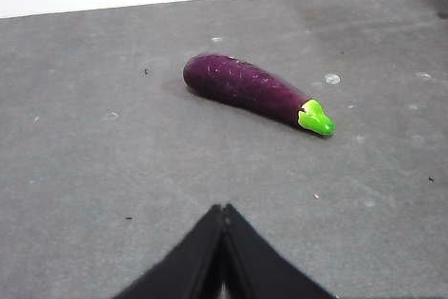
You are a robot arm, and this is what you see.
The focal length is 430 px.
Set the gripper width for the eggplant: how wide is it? 3.9cm
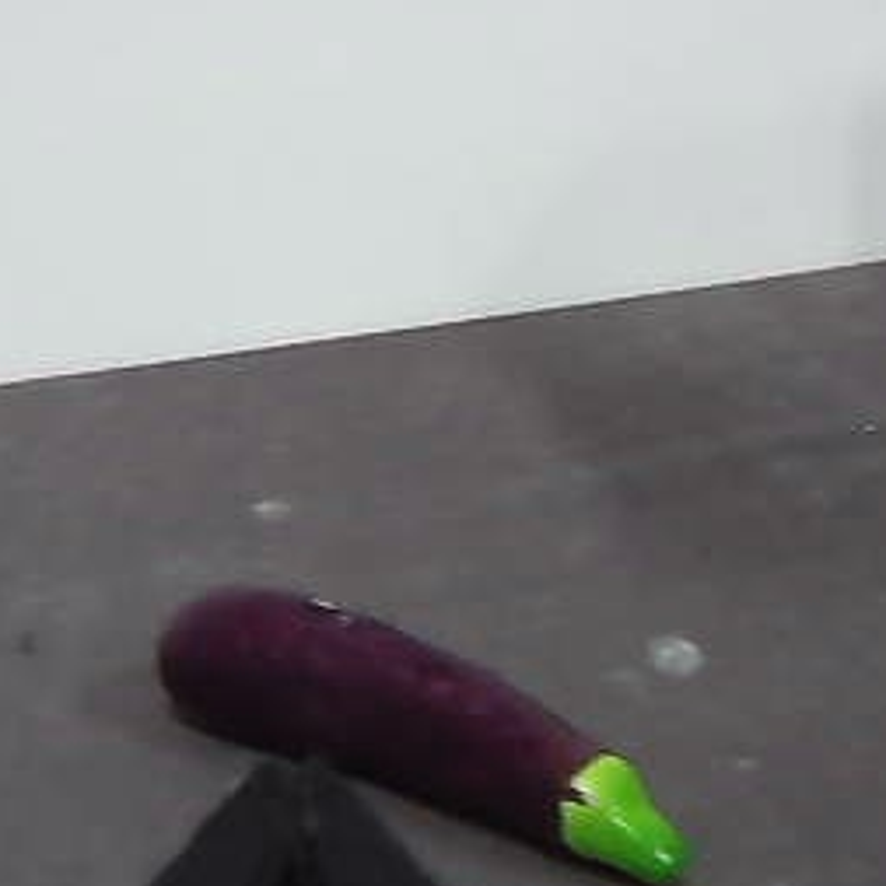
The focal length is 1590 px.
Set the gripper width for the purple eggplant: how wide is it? 3.9cm
